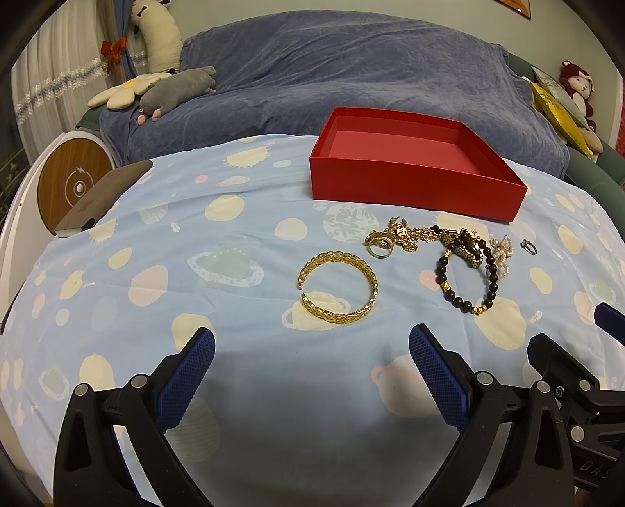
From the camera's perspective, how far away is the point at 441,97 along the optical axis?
70.9cm

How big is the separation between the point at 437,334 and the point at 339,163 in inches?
6.58

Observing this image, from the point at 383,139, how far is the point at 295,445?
1.370 ft

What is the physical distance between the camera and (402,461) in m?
0.090

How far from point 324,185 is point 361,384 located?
0.182m

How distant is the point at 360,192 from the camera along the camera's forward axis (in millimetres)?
230

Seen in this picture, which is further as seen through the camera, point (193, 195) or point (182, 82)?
point (182, 82)

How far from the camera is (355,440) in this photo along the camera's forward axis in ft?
0.335

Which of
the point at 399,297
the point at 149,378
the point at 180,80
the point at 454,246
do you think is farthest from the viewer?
the point at 180,80

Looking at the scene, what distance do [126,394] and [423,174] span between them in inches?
10.06

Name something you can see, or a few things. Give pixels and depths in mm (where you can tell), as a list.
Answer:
- cloth [156, 273]: 188 mm
- empty red box [414, 187]: 214 mm
- dark bead bracelet [467, 281]
- pearl bracelet [500, 254]
- blue blanket [332, 66]: 850 mm
- gold cuff bangle [339, 287]

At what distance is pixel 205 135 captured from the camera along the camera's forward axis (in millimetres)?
756

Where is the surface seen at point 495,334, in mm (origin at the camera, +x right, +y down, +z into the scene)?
(131, 52, 133)

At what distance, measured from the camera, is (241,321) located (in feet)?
0.512

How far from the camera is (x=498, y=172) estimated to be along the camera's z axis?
0.242 meters

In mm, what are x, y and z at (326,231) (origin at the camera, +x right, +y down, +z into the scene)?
(11, -28, 213)

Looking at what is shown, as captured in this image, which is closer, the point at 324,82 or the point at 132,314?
the point at 132,314

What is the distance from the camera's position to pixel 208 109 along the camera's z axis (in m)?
0.725
